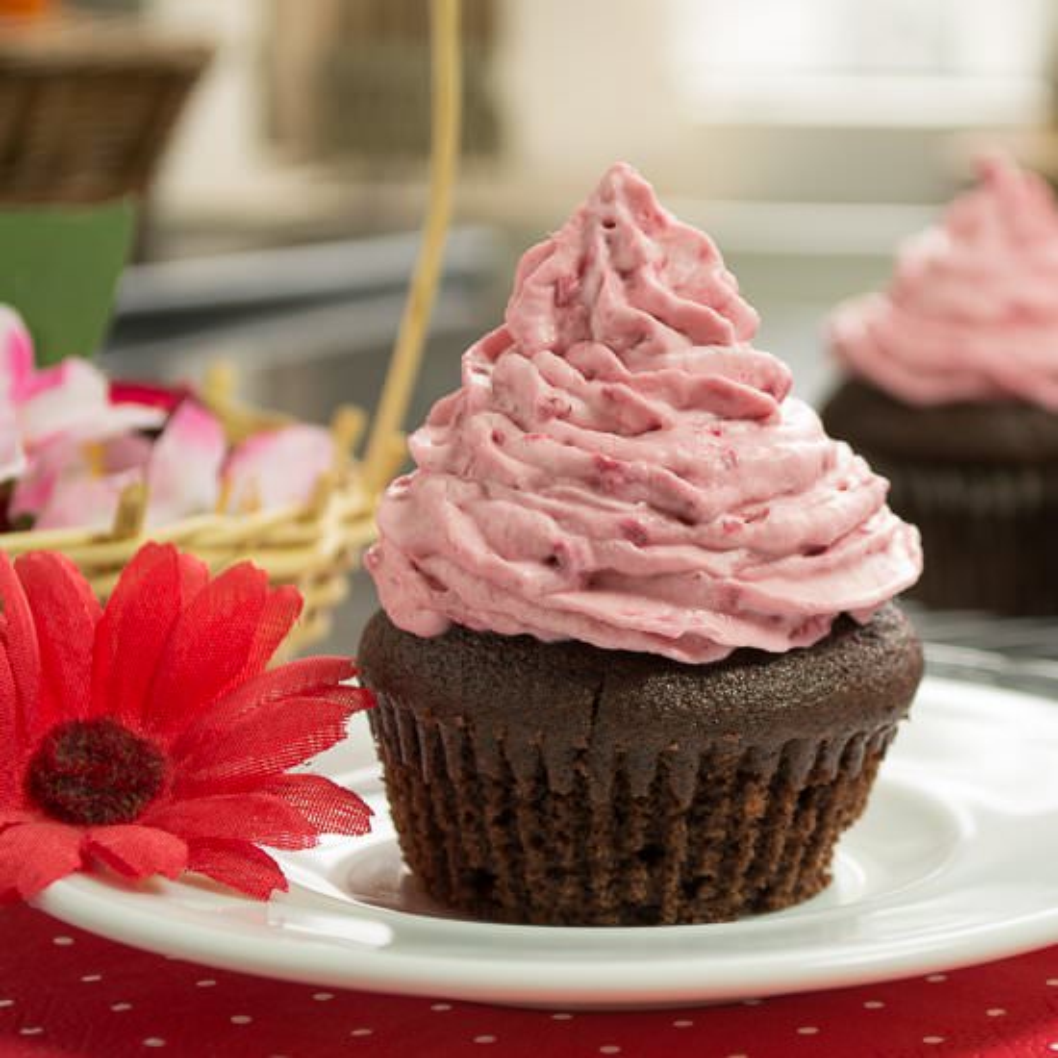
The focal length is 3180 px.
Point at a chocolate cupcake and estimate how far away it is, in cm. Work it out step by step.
Pixel: (631, 599)
Edges: (631, 172), (631, 922)
Apparent span = 922 - 172 = 750 px
Physical span: about 9.5 cm
Depth = focal length * physical span / apparent span = 3180 * 9.5 / 750 = 40.3 cm
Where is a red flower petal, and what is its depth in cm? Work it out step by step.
Pixel: (264, 741)
Edges: (174, 781), (364, 699)
Apparent span = sqrt((364 - 174)^2 + (781 - 699)^2) = 207 px
Physical span: about 2.5 cm
Depth = focal length * physical span / apparent span = 3180 * 2.5 / 207 = 38.4 cm
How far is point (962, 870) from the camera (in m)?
0.398
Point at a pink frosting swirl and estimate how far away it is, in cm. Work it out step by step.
Pixel: (633, 466)
Edges: (441, 401), (918, 562)
Apparent span = sqrt((918 - 441)^2 + (562 - 401)^2) = 503 px
Physical span: about 6.4 cm
Depth = focal length * physical span / apparent span = 3180 * 6.4 / 503 = 40.5 cm
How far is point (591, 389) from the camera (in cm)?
40.2
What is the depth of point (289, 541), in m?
0.471
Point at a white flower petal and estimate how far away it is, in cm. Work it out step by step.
Pixel: (79, 406)
Edges: (24, 401), (164, 416)
Apparent span = sqrt((164 - 24)^2 + (416 - 401)^2) = 141 px
Physical span: about 2.0 cm
Depth = focal length * physical span / apparent span = 3180 * 2.0 / 141 = 45.1 cm
